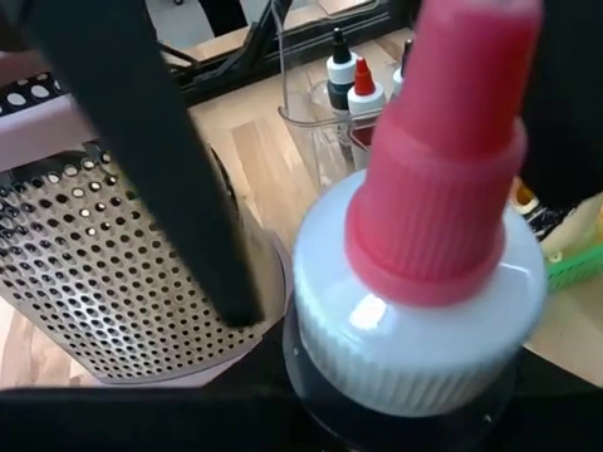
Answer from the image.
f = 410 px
Work out how far the spot at (592,308) is from the camera's viewpoint. In inches, please. Return JSON. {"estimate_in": 9.9}
Ranking the spot at (94,354) and the spot at (333,263) by distance from the camera, which comes out farther? Return JSON. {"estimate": "spot at (94,354)"}
Could you estimate how far the spot at (140,343) is from the camera (inches)? Return JSON. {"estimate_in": 9.7}
The spot at (98,200) or the spot at (547,383): which one is nearer the camera? Return JSON. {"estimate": "spot at (547,383)"}
Now find how far the spot at (98,200) is from the spot at (333,263). In inches, please. Return JSON. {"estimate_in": 5.8}
